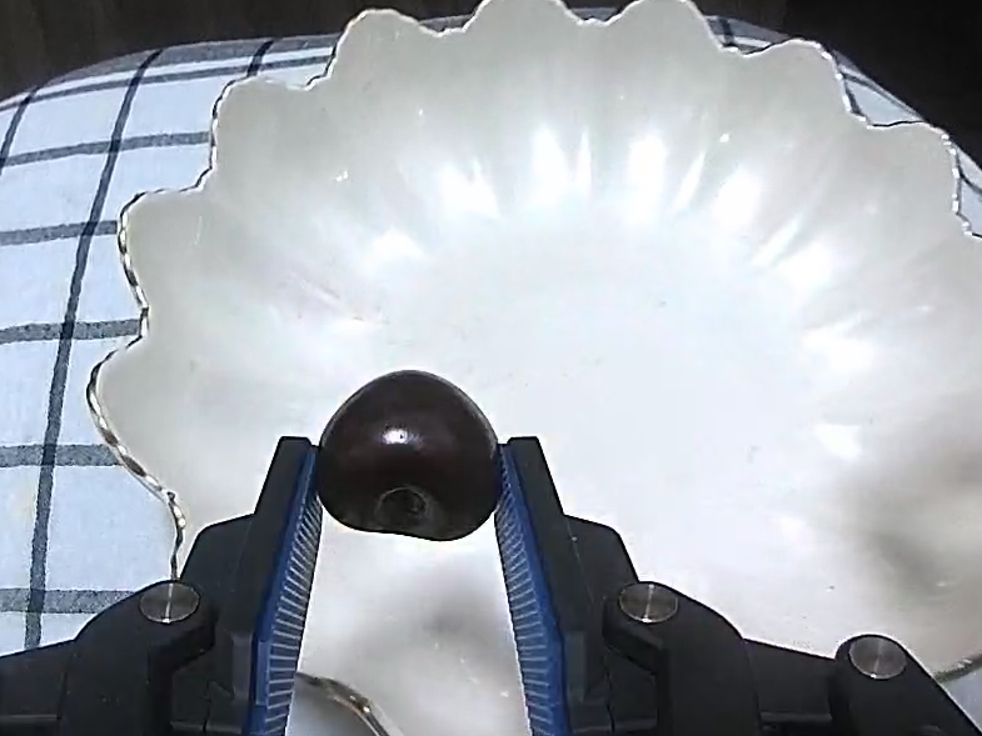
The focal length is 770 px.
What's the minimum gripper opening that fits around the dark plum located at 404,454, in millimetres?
26

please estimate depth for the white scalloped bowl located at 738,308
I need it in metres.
0.26

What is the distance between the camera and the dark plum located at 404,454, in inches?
4

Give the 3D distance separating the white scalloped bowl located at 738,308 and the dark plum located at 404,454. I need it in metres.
0.19

